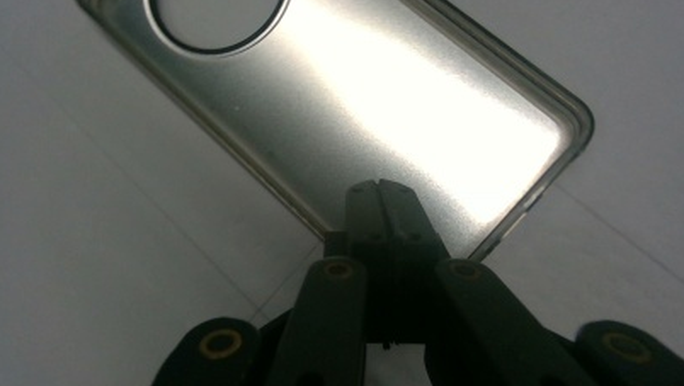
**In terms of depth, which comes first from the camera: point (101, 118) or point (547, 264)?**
Point (547, 264)

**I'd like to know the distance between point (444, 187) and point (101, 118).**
About 12.9 cm

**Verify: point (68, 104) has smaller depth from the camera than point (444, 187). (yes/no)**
No

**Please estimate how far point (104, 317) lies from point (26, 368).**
About 3.6 cm

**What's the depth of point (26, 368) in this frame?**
About 13.5 cm

